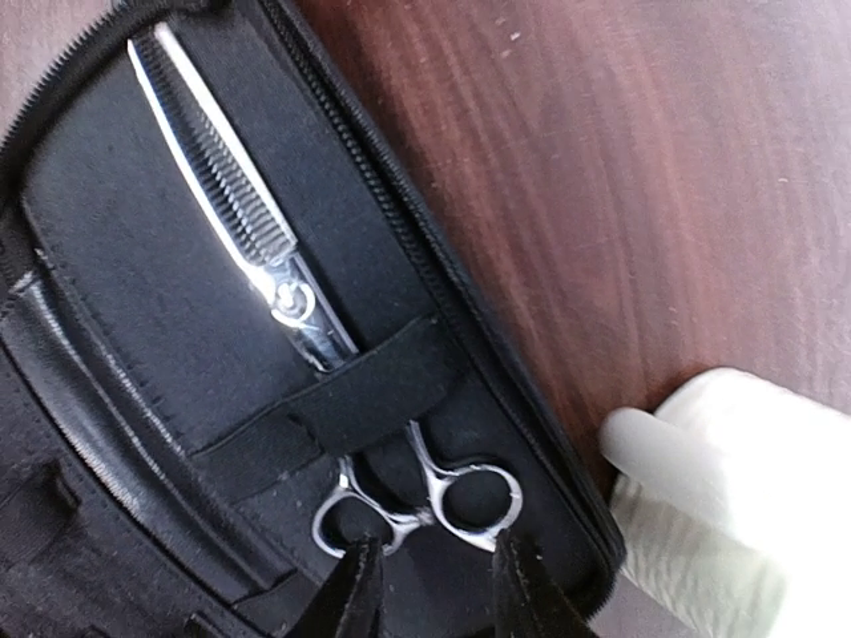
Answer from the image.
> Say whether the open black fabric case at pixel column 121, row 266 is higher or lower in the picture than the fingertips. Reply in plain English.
In the picture, the open black fabric case at pixel column 121, row 266 appears higher than the fingertips.
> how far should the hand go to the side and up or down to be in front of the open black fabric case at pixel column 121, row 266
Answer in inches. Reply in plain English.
For a straight-on approach to the open black fabric case at pixel column 121, row 266, shift the end effector 3.2 inches left and 2.4 inches up.
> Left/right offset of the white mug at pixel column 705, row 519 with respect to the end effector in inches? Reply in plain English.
The left/right gap between the gripper fingers and the white mug at pixel column 705, row 519 measures 3.1 inches right.
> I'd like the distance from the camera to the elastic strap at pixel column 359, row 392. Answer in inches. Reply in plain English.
Looking through the camera, the elastic strap at pixel column 359, row 392 is about 4.2 inches away.
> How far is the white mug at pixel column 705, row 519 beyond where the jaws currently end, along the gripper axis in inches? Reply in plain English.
Along where the gripper points, the separation between its tips and the white mug at pixel column 705, row 519 is 0.4 inches.
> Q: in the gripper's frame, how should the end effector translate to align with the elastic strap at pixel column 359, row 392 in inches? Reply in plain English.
You point straight at the elastic strap at pixel column 359, row 392 after moving 0.8 inches left and 1.1 inches up.
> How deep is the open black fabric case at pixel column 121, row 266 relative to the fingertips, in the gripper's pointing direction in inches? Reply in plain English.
The fingertips would come level with the open black fabric case at pixel column 121, row 266 after a forward move of 1.2 inches.
